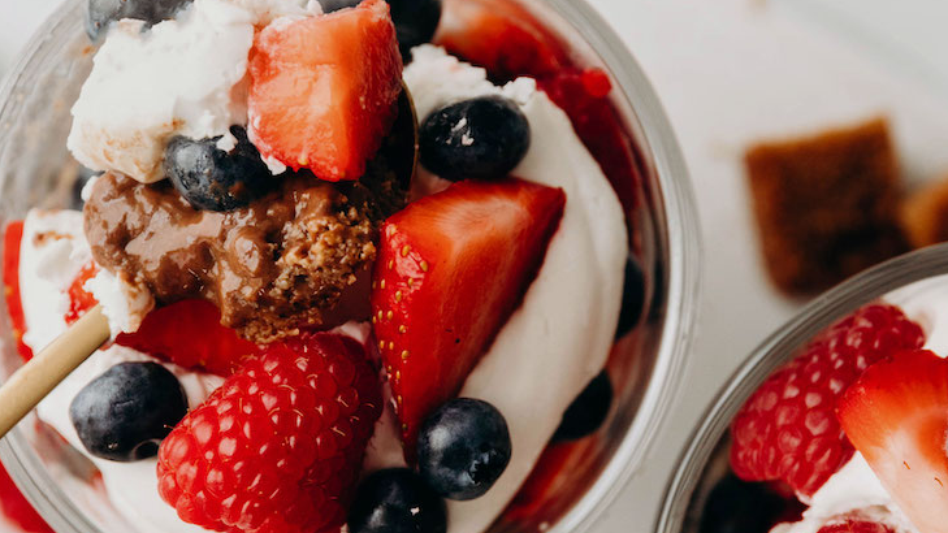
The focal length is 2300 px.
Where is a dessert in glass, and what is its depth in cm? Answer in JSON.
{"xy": [328, 267], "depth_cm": 25.2}
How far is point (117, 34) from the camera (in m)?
0.261
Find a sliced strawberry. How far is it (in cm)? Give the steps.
Position in the image: (455, 284)
Edge pixels: (406, 450), (513, 177)
Span in the image = sqrt((513 - 406)**2 + (450 - 177)**2) = 293 px
Real span ~ 3.3 cm
Distance from the camera = focal length * real span / span in the image = 2300 * 3.3 / 293 = 25.9 cm
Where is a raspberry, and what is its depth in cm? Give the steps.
Position in the image: (277, 447)
Edge pixels: (211, 529), (359, 345)
Span in the image = sqrt((359 - 211)**2 + (529 - 345)**2) = 236 px
Real span ~ 2.6 cm
Distance from the camera = focal length * real span / span in the image = 2300 * 2.6 / 236 = 25.3 cm
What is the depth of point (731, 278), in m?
0.325
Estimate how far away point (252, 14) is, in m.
0.258
